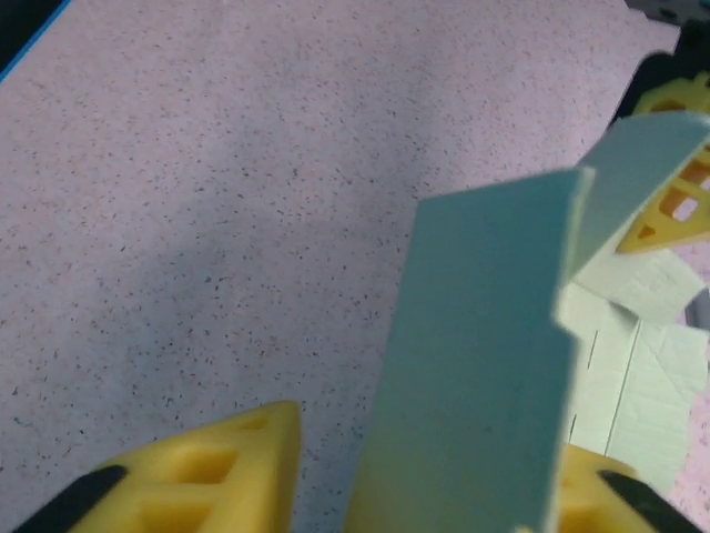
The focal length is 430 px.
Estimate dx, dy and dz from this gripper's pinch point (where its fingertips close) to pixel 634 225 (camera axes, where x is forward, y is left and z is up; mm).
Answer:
(73, -107, 50)

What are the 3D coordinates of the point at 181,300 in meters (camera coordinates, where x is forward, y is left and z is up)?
(0.297, 0.120, -0.024)

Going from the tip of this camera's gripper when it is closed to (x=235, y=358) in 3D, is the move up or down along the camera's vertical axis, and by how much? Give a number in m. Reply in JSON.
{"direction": "down", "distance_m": 0.026}

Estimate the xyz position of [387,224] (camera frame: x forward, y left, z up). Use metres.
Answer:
(0.325, -0.025, 0.031)

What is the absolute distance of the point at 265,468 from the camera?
0.063 m

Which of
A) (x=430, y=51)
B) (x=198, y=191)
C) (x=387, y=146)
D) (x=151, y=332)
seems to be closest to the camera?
(x=151, y=332)

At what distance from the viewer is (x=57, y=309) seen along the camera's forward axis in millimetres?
292

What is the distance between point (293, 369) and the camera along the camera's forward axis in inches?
10.94

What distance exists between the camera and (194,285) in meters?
0.301

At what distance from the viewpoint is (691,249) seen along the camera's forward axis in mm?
321

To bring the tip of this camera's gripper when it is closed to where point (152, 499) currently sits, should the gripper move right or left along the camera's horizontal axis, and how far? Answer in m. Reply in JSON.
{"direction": "left", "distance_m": 0.028}

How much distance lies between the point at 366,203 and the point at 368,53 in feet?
0.552

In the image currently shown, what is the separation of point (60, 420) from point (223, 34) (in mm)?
355

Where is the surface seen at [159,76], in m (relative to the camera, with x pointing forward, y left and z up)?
(0.388, 0.177, 0.172)

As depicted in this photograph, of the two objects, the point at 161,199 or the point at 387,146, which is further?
the point at 387,146

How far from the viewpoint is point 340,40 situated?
412mm

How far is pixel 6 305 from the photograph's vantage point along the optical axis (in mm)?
292

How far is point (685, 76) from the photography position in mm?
140

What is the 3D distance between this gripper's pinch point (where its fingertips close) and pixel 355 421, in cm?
18.3

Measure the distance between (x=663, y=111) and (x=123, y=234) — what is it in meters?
0.327

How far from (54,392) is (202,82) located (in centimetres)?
27.5

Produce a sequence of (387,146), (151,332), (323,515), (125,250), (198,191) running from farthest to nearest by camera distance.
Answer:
(387,146)
(198,191)
(125,250)
(151,332)
(323,515)

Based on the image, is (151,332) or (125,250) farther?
(125,250)

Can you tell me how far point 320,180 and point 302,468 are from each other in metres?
0.206

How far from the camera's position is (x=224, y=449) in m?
0.070

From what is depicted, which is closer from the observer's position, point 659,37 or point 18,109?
point 18,109

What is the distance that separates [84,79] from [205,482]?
1.422 ft
